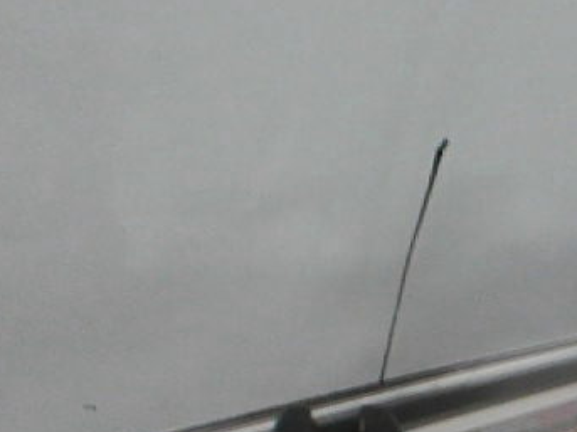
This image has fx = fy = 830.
Q1. I want to know how far the point at (x=428, y=93) is from the camera. Give it in centimeters. Answer in JSON.
A1. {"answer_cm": 38.6}

Q2. Please report the distance between the lens and the point at (x=177, y=374). Give it in centimeters. Answer in JSON.
A2. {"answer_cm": 37.9}

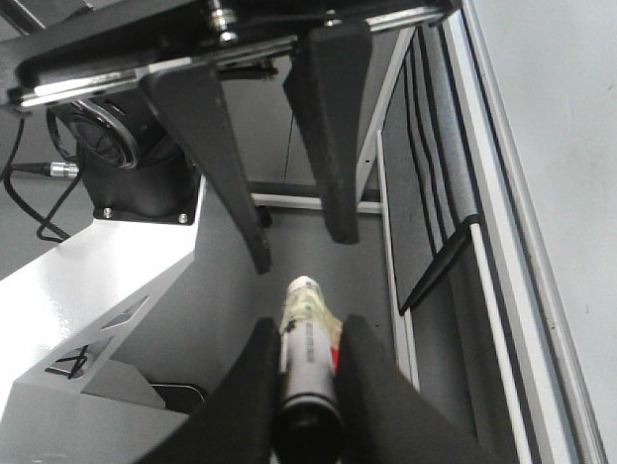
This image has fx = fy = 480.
Q3. I want to know how far the point at (x=254, y=110) is from the camera. Give it in centimeters. Answer in JSON.
A3. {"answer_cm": 98.7}

Q4. Please report the distance between the lens and the point at (x=27, y=64). Give it in centimeters. Answer in JSON.
A4. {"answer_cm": 13.1}

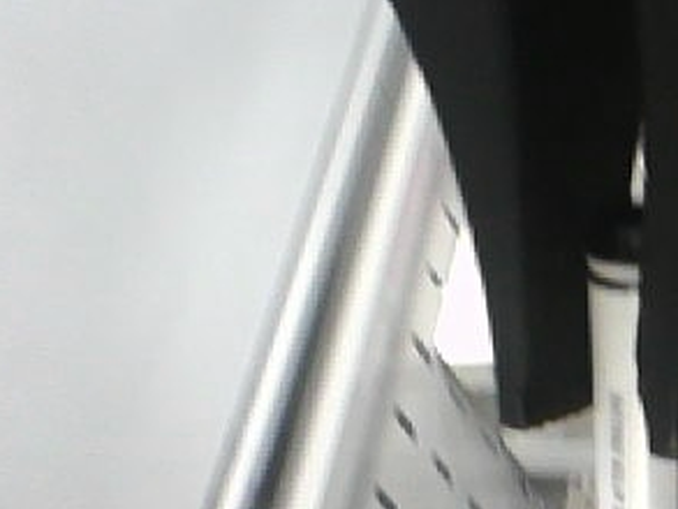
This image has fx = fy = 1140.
Q5. I want to know how far the point at (x=308, y=82) is from the camera. Give it in centimeters. Answer in JSON.
A5. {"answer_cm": 47.4}

Q6. Please report the distance between the lens and the point at (x=17, y=176). Give it in centimeters. Answer in JSON.
A6. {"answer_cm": 33.5}

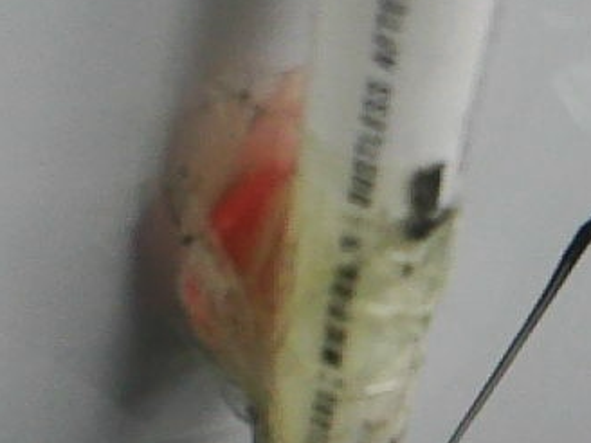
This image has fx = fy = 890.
Q7. I want to know how far the point at (x=222, y=13) is from the camera. Give it in centimeters. Answer in JSON.
A7. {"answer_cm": 8.4}

Q8. Please report the distance between the lens and the point at (x=445, y=81). Give it in centimeters. Answer in JSON.
A8. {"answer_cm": 7.2}

